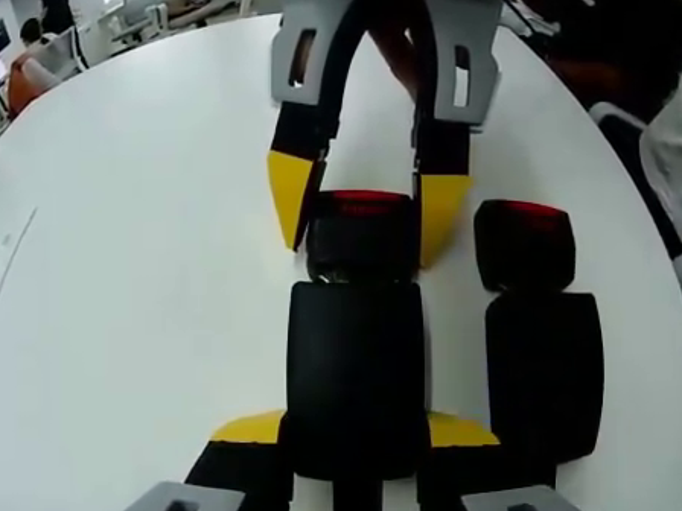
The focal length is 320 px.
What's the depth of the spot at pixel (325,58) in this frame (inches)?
4.7 in
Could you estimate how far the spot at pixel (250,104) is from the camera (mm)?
254 mm
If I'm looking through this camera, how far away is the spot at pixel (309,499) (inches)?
4.0 in
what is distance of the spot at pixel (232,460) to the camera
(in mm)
72 mm
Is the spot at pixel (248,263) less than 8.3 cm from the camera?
no
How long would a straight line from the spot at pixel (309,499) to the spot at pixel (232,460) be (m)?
0.053 m
